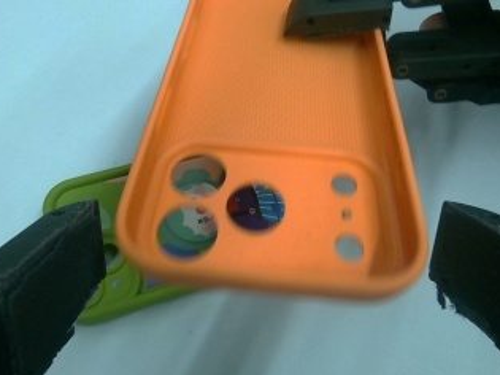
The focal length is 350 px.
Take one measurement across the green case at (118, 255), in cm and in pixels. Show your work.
Physical size ≈ 7.4 cm
Endpoints: (92, 173), (135, 308)
Size in the image = √((135 − 92)² + (308 − 173)²) = 142 px
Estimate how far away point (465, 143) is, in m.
0.227
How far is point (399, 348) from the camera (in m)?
0.171
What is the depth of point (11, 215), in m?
0.186
